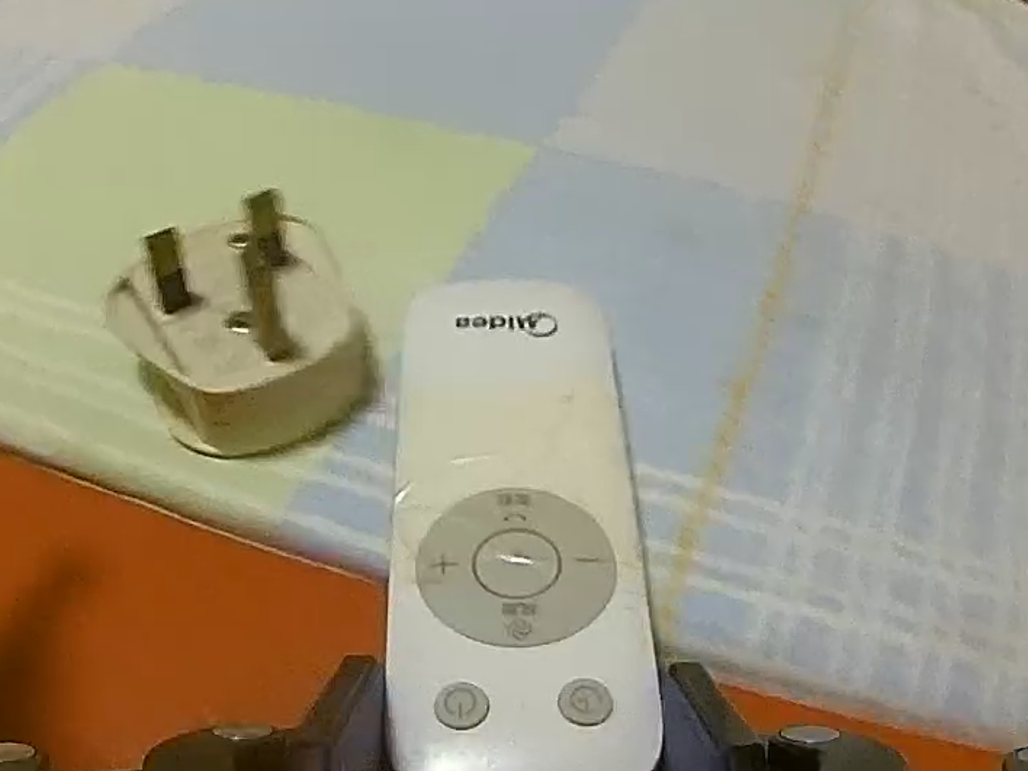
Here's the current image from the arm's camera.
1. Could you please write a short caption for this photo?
A gripper holds a white remote control beside a plug adapter on a checked cloth.
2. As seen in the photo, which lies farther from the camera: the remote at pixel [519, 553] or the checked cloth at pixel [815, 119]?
the checked cloth
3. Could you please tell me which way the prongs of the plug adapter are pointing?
Upward
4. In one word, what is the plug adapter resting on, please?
Cloth
